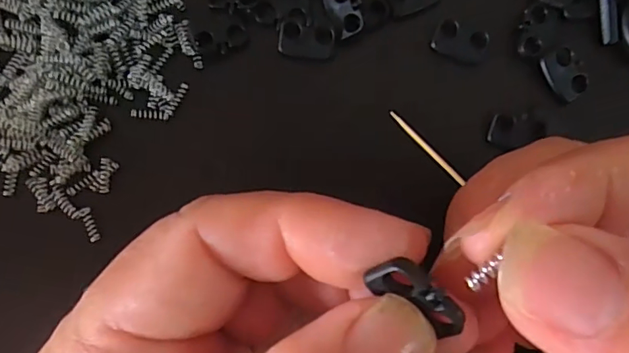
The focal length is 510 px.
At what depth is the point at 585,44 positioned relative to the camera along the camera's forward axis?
16.9 centimetres

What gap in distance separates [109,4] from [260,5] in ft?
0.15

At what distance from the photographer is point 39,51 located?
6.17 inches

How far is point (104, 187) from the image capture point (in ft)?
0.53

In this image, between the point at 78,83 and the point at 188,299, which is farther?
the point at 78,83

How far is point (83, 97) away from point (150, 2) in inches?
1.45

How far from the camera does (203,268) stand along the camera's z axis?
3.63 inches

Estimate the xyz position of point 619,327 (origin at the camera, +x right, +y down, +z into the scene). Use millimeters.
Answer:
(44, 22, 74)

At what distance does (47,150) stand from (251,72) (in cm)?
6.8

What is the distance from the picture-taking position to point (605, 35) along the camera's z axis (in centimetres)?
16.8

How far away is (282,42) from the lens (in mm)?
165

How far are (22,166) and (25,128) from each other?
0.039 ft

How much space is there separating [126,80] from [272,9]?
5.2cm

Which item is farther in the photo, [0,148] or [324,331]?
[0,148]

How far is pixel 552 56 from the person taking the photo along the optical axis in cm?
16.5

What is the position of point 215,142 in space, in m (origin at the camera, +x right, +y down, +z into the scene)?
(-0.033, -0.011, 0.169)

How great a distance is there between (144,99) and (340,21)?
67mm

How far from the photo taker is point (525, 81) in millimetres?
170

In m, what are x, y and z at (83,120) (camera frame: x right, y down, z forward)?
(-0.071, -0.017, 0.159)

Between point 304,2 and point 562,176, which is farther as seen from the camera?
point 304,2

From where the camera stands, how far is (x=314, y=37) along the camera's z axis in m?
0.16
